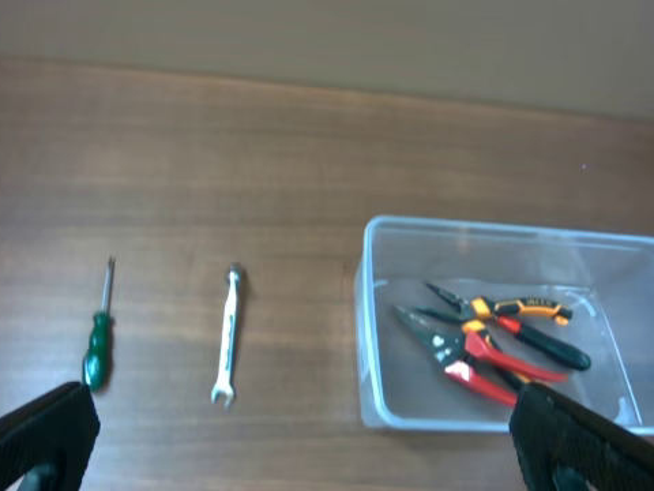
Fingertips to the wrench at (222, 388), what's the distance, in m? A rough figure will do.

Something like 0.33 m.

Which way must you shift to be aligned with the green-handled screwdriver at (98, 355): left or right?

Should be left.

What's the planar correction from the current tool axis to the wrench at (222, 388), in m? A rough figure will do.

In the gripper frame, pointing the fingers straight at the wrench at (222, 388) calls for a shift of 0.08 m to the left and 0.22 m down.

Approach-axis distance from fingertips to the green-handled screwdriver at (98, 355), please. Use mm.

That'd be 246 mm.

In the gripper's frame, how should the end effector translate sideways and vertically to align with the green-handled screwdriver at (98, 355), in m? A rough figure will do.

It's 0.19 m to the left and 0.19 m down in the gripper's frame.

